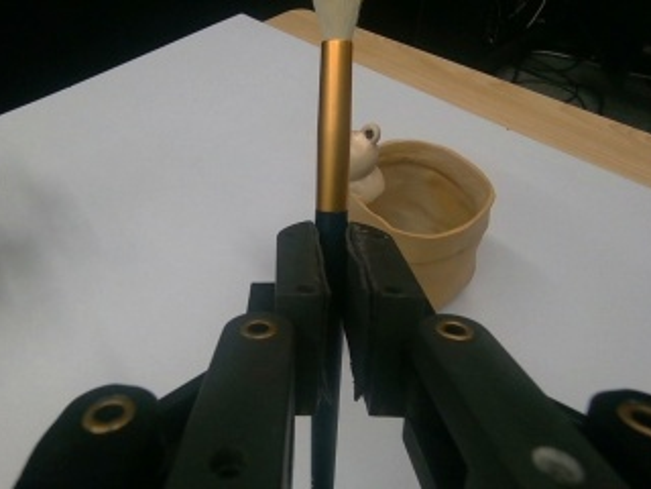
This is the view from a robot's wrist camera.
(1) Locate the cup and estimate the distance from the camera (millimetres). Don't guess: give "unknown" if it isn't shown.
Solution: (436, 216), 279 millimeters
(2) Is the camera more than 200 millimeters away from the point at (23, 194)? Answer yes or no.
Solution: Yes.
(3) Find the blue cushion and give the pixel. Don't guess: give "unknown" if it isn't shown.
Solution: unknown
